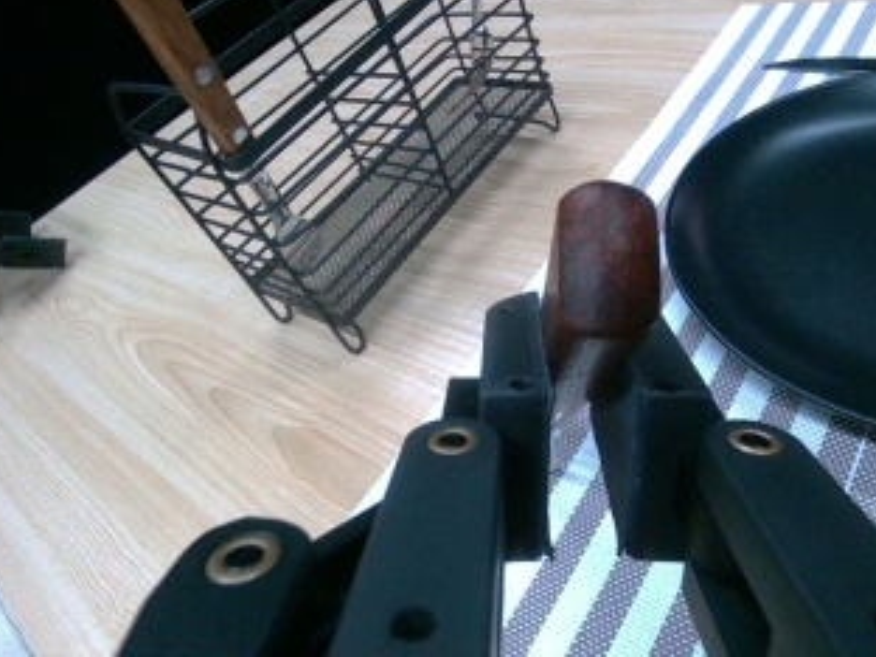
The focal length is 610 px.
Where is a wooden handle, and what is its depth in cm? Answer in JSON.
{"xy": [217, 105], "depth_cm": 21.2}
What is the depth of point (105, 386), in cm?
36.1
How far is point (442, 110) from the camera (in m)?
0.450
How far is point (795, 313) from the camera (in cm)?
24.9
